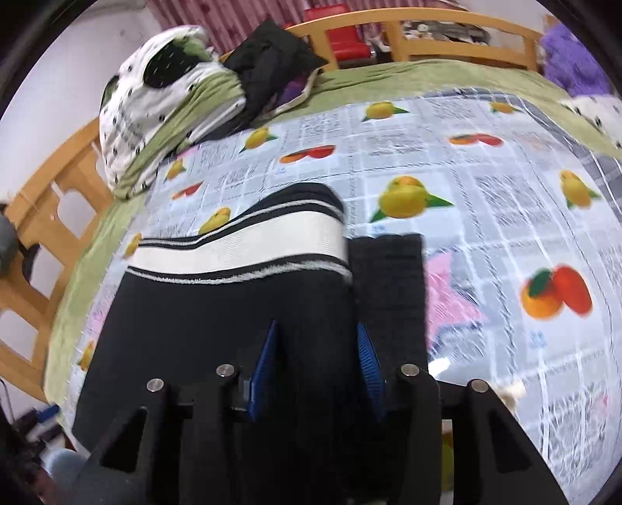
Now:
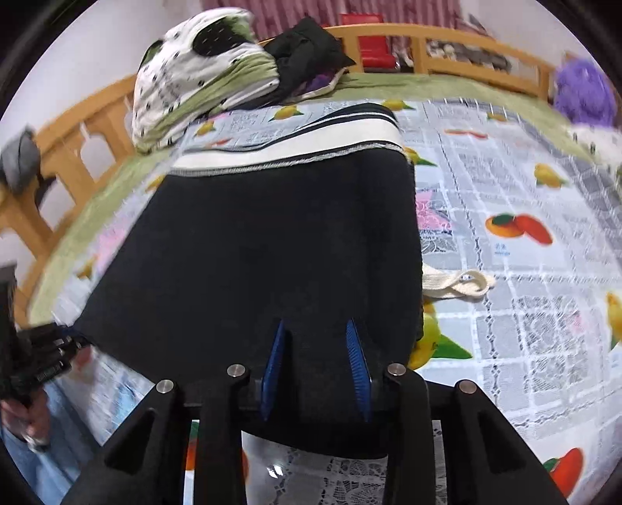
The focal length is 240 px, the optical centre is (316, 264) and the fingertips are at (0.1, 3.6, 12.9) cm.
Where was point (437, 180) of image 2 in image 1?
[455, 230]
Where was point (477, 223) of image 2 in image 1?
[510, 299]
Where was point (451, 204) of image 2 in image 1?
[477, 273]
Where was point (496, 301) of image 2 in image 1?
[525, 412]
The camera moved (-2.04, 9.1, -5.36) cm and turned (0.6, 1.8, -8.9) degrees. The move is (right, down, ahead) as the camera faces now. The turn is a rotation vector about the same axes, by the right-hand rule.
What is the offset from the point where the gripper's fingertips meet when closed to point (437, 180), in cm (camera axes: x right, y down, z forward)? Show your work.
Match in image 1: (455, 230)
Lens distortion: too large to triangulate
Depth: about 24.9 cm
Right of the camera: about 14.5 cm
Down from the camera: about -10.1 cm
Offset = (right, down, depth) - fingertips = (14.5, -10.1, 24.9) - (0.1, 3.6, 12.9) = (14.4, -13.7, 12.0) cm
Between the fingers? no
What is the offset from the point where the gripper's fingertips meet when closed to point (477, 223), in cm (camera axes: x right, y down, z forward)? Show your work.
Match in image 1: (510, 299)
Lens distortion: too large to triangulate
Depth: about 19.4 cm
Right of the camera: about 15.7 cm
Down from the camera: about -4.0 cm
Offset = (right, down, depth) - fingertips = (15.7, -4.0, 19.4) - (0.1, 3.6, 12.9) = (15.6, -7.6, 6.5) cm
Between the fingers? no
